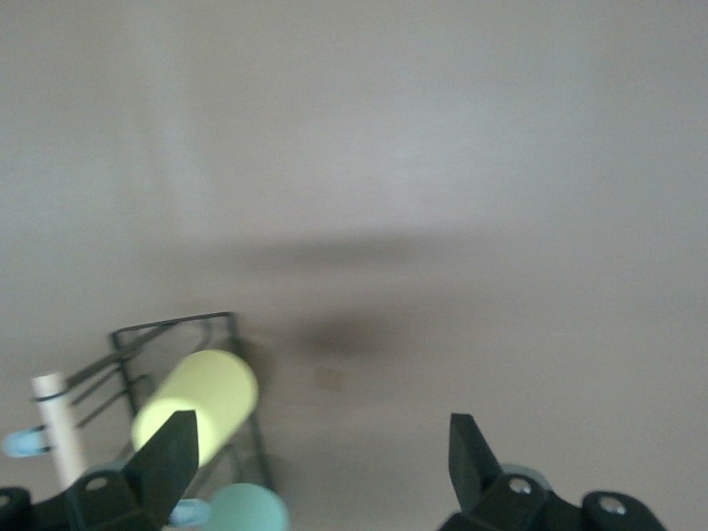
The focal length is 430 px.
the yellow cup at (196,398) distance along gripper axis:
15 centimeters.
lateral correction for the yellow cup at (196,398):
Left.
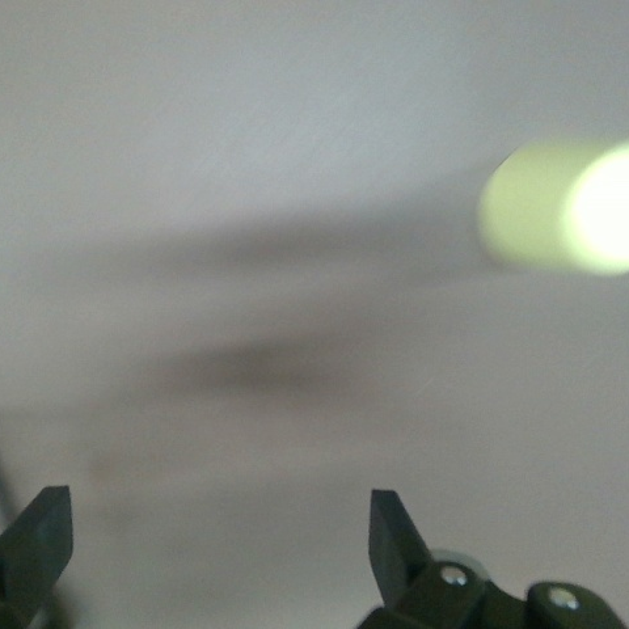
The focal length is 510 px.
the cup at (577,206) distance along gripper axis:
8 centimeters.
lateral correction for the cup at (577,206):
Right.
